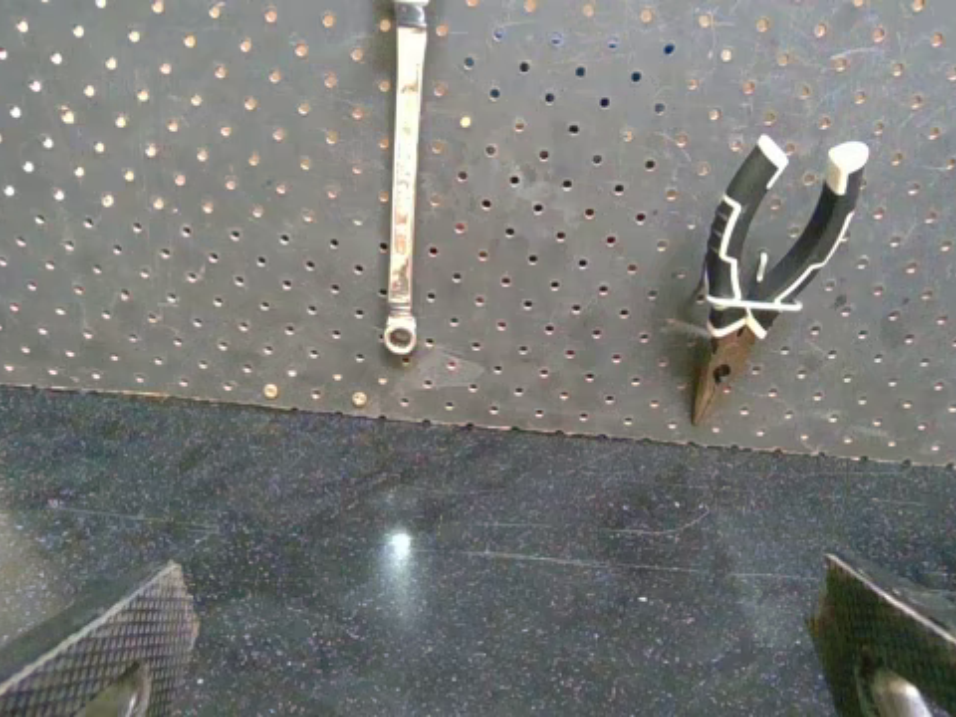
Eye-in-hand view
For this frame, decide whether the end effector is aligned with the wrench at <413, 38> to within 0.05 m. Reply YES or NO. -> NO
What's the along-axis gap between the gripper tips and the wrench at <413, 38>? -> 0.250 m
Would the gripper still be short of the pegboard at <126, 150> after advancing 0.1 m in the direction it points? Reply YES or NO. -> YES
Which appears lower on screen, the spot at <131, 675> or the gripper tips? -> the spot at <131, 675>
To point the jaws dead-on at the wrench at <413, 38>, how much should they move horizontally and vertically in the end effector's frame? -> 0.049 m left / 0.074 m up
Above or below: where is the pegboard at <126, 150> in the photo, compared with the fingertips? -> above
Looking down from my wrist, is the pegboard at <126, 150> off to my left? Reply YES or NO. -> YES
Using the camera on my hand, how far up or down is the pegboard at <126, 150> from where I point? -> 0.024 m up
